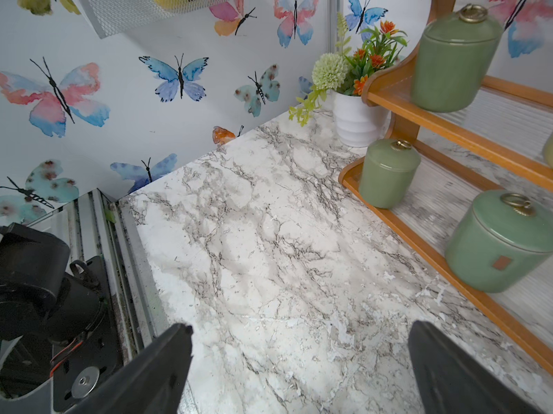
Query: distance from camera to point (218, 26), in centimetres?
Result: 53.6 cm
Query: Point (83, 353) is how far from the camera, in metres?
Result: 0.314 m
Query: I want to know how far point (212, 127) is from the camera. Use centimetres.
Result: 64.4 cm
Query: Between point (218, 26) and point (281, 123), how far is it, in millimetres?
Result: 241 mm
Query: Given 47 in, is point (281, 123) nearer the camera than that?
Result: Yes
